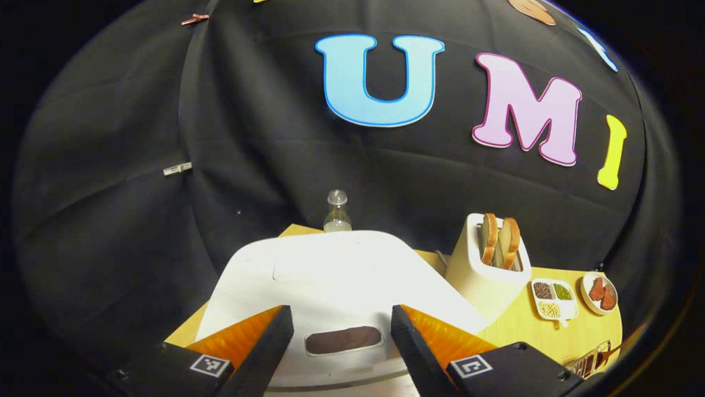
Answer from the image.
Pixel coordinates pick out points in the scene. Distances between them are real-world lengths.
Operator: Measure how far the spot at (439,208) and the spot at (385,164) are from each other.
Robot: 19.7 cm.
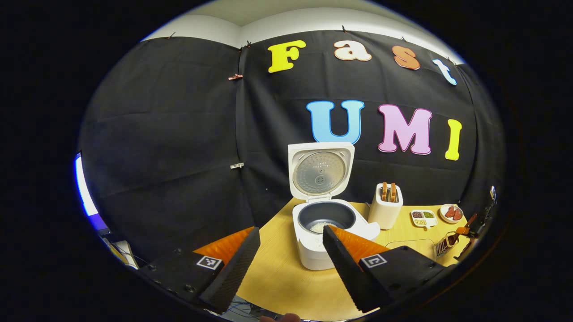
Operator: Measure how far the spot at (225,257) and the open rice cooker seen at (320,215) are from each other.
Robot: 52.4 cm.
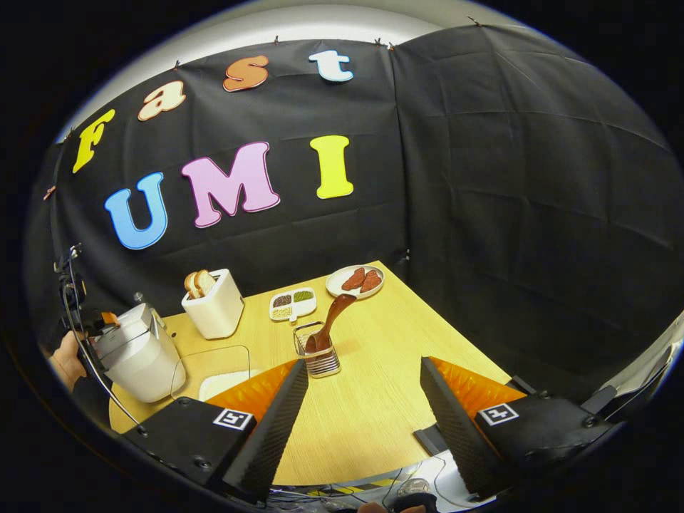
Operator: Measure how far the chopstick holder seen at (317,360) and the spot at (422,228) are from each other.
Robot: 84.4 cm.
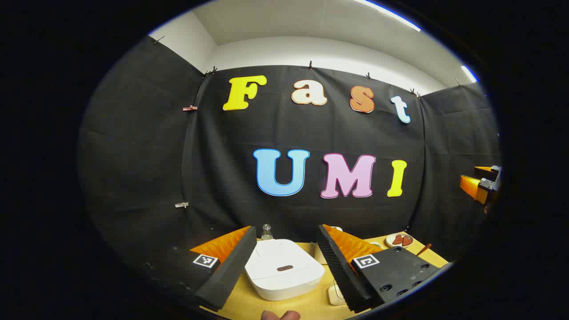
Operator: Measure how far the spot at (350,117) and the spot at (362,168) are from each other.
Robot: 37.2 cm.
